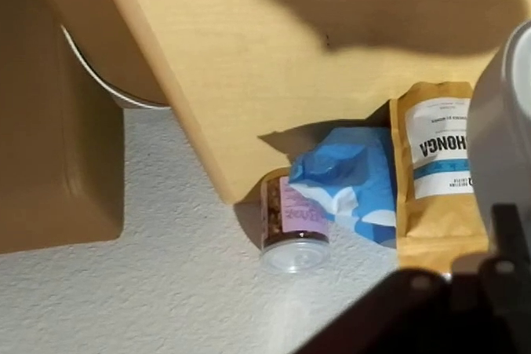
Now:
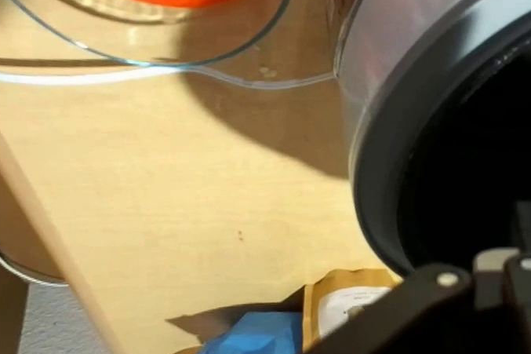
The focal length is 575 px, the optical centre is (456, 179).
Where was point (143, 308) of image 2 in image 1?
[236, 122]
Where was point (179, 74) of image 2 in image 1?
out of view
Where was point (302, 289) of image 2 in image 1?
[387, 104]
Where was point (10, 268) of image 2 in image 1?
[109, 89]
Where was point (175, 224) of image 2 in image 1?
[265, 25]
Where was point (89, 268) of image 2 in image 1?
[185, 75]
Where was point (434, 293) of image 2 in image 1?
on the gripper
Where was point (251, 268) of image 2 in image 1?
[338, 79]
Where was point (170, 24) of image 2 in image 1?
out of view
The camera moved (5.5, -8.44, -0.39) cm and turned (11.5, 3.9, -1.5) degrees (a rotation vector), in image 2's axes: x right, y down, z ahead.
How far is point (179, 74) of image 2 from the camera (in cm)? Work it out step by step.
Match in image 1: out of view, so can't triangulate
Depth: about 43.4 cm
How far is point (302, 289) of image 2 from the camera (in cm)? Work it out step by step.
Match in image 1: (387, 104)
Lens distortion: small
With the camera's turn undone = (387, 104) rotated by (-11.5, -3.9, 1.5) degrees = (348, 217)
Parallax in y = 217 - 289 = -72 px
Pixels from centre = 217 - 179 = 38 px
Depth = (focal length * move down - pixels from centre * move ahead) / parallax = (575 * (-8.44) - 38 * (-0.39)) / (-72) = (-4853 - (-14.82)) / (-72) = -4838.18 / (-72) = 67.2 cm
